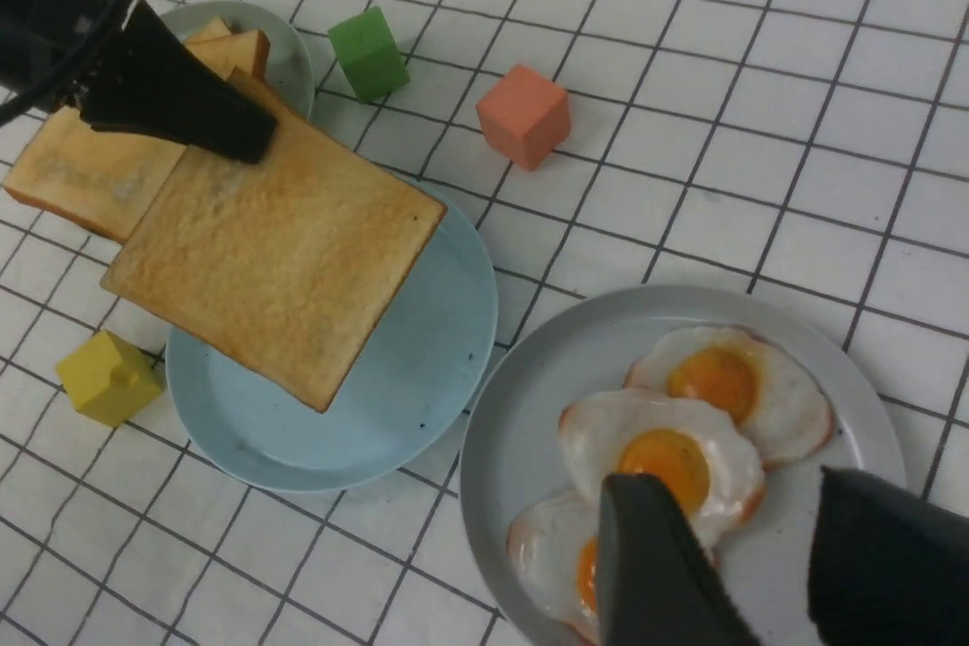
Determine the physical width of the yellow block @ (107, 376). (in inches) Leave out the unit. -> 2.0
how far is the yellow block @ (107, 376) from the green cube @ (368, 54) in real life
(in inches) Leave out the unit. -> 9.4
